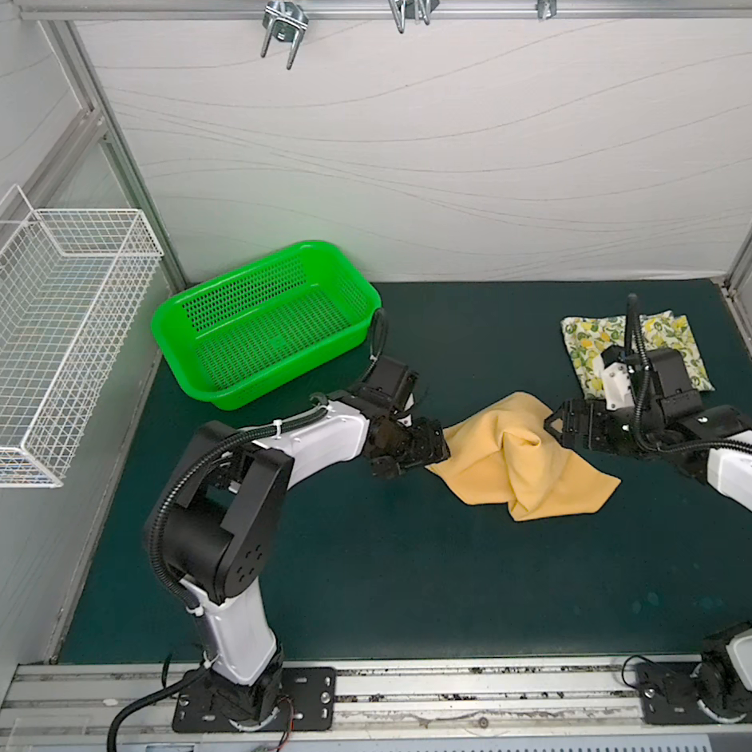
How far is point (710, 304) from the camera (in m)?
1.244
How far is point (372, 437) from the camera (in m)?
0.715
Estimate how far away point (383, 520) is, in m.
0.913
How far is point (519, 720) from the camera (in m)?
0.743
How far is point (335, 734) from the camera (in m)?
0.730
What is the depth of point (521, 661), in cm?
78.4
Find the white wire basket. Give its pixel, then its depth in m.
(38, 310), 0.765 m
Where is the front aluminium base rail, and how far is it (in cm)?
(433, 706), 75.5 cm
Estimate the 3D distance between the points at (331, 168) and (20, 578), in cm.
78.0
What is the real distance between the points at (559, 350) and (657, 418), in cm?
48.0
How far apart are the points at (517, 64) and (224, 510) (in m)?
0.764
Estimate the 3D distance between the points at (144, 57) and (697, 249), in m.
1.072
